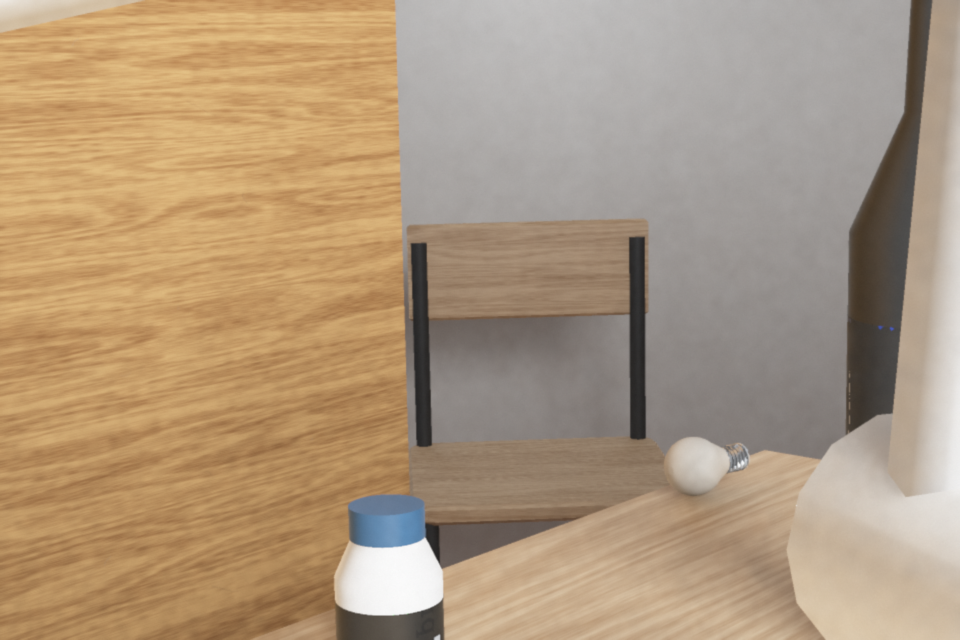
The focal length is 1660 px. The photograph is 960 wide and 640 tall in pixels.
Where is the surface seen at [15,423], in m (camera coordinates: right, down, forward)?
(-0.295, 0.066, 1.058)

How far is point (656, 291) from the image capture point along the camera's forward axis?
351.7cm

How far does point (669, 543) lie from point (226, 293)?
420mm

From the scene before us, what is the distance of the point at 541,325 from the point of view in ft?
11.533

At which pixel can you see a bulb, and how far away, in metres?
(702,464), 0.974 metres

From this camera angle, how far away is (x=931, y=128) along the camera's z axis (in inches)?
18.01

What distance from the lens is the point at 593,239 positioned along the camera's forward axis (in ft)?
9.500

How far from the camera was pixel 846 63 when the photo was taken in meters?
3.458

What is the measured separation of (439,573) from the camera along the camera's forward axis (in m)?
0.652

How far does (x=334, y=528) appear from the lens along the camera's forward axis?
1281 mm

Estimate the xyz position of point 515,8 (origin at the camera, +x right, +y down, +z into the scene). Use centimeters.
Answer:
(7.3, -63.7, 340.3)

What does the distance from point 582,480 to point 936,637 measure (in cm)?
225.4

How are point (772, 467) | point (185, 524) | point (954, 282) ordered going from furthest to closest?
1. point (185, 524)
2. point (772, 467)
3. point (954, 282)

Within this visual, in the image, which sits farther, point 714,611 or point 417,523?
point 714,611

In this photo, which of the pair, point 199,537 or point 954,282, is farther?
point 199,537

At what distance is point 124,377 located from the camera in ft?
3.670

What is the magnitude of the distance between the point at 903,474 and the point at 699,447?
20.18 inches

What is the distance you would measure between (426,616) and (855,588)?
217 millimetres
